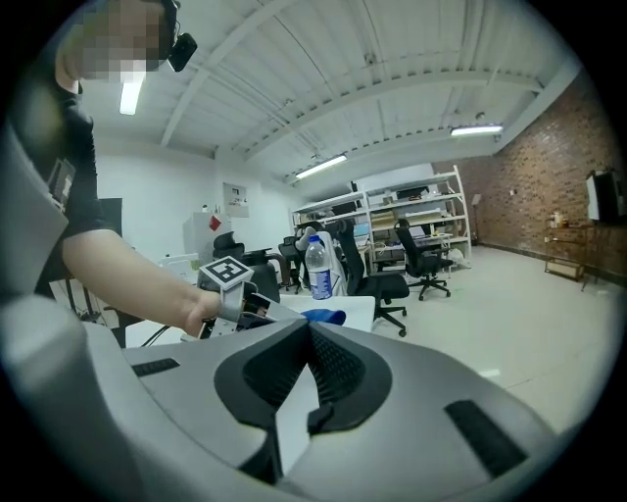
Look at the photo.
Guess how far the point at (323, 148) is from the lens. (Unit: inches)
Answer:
Approx. 112.2 inches.
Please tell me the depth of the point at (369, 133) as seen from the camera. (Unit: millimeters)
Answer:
Approx. 2416 millimeters.
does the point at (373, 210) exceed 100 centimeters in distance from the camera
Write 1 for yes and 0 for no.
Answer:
1
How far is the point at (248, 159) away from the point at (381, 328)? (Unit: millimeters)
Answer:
Approx. 3385 millimeters.
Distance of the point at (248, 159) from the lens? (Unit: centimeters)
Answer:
Approx. 247.5 centimeters.
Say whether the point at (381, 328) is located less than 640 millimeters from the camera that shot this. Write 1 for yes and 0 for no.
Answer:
0
